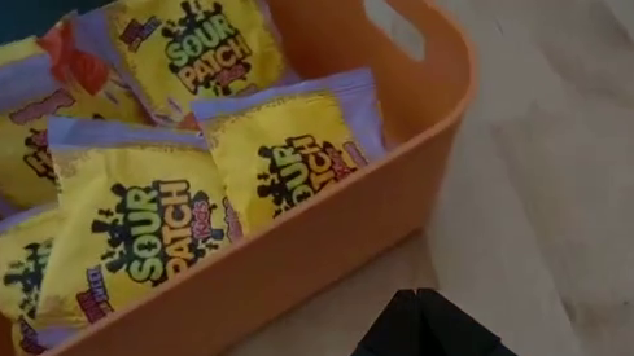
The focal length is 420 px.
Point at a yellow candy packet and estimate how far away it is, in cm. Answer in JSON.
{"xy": [148, 224], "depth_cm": 14.6}
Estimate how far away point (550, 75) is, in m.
0.226
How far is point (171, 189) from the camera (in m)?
0.150
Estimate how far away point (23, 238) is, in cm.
15.3
